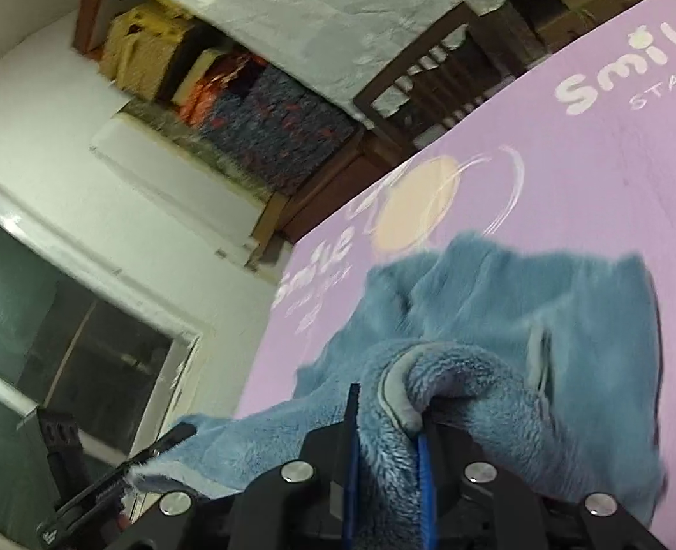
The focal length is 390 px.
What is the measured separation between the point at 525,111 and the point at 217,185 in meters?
1.39

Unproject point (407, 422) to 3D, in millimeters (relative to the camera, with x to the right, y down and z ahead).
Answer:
(17, 38, 94)

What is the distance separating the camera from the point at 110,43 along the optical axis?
3.973ft

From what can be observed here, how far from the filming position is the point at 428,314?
0.33 m

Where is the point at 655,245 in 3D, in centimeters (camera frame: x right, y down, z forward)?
(21.0, -2.4, 19.8)

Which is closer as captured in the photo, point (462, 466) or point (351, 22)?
point (462, 466)

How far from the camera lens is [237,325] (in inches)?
58.74

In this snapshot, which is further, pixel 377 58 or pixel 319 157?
pixel 319 157

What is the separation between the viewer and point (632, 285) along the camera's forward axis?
0.595ft

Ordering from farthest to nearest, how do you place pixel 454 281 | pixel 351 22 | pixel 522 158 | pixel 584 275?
pixel 351 22, pixel 522 158, pixel 454 281, pixel 584 275

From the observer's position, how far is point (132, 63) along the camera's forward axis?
1.28 metres

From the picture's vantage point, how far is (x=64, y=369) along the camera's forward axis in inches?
46.40

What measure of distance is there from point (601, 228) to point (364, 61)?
0.92 m

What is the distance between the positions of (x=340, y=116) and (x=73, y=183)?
1.06 metres

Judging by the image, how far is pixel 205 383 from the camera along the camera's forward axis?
135.2cm

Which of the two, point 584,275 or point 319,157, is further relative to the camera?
point 319,157

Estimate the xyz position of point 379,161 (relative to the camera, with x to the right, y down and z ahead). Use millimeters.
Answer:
(133, -385, 1289)

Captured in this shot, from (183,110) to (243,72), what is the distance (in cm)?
30.5

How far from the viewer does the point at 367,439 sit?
3.73 inches

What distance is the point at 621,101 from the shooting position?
10.92 inches

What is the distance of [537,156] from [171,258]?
1.36m

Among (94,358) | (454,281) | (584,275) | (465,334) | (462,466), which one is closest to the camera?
(462,466)

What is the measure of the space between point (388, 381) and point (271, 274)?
5.128 ft
